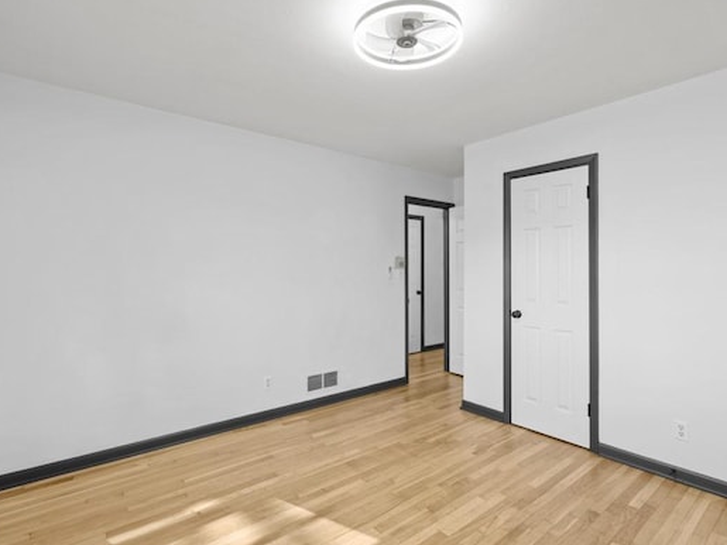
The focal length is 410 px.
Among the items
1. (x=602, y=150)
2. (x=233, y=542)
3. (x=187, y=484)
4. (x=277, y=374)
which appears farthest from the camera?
(x=277, y=374)

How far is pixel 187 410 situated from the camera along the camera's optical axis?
3.34 m

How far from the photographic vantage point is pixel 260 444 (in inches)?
130

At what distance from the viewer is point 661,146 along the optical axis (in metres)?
2.84

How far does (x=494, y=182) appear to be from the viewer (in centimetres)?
390

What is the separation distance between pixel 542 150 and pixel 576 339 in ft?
5.33

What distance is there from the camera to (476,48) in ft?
7.64

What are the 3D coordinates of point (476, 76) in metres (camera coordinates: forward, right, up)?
(2.67, 0.73, 1.27)

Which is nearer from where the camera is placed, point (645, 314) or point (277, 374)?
point (645, 314)

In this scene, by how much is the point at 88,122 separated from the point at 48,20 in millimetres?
931

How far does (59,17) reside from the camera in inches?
81.9

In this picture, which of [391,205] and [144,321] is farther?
[391,205]

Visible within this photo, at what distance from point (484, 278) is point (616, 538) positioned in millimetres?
2319

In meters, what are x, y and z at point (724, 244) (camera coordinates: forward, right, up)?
(2.56, 2.28, 0.17)

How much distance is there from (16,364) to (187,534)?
5.24ft

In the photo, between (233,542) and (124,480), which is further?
(124,480)

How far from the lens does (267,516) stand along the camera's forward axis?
232 centimetres

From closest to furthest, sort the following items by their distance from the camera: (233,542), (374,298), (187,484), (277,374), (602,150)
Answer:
(233,542)
(187,484)
(602,150)
(277,374)
(374,298)

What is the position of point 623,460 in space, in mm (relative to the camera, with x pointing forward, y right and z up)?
(2945, 1903, -1382)

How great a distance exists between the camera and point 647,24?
6.95 ft

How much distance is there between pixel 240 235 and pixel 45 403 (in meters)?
1.85

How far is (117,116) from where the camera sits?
307 centimetres

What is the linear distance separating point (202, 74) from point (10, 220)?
5.10 feet
